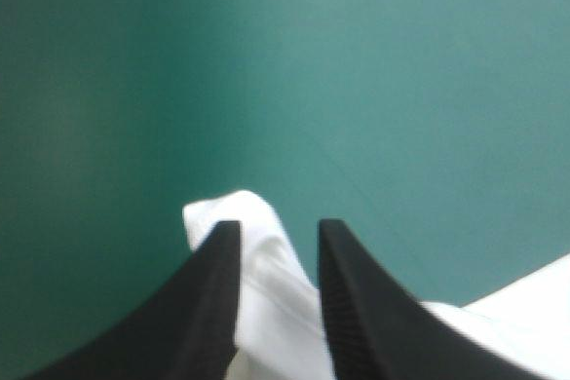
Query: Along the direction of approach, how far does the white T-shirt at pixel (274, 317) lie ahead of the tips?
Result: 8.7 centimetres
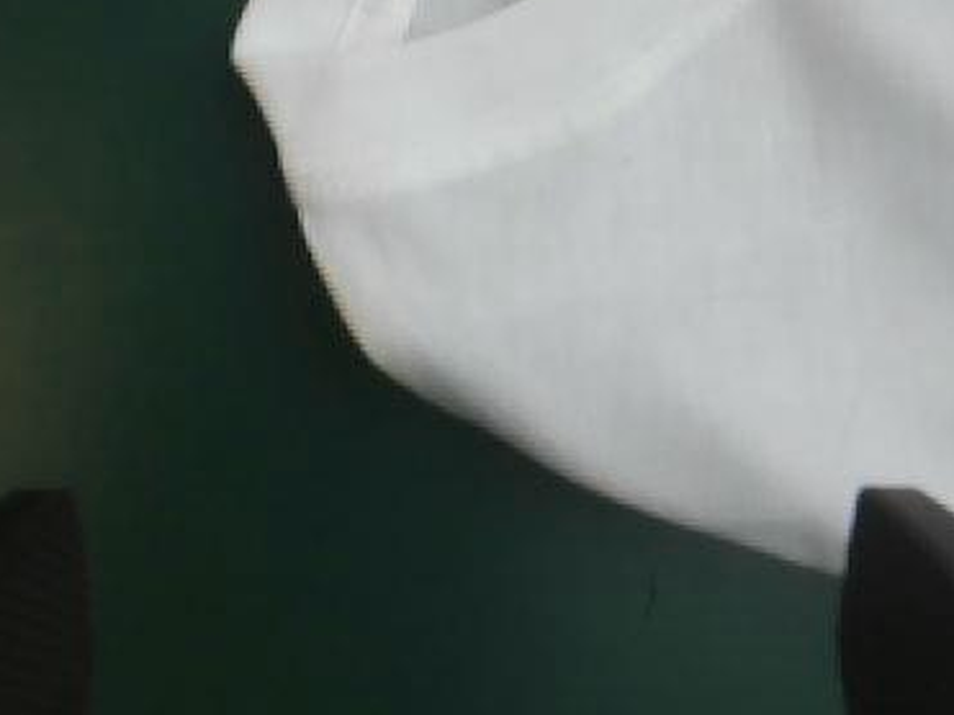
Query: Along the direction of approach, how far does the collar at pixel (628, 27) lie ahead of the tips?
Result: 11.6 centimetres
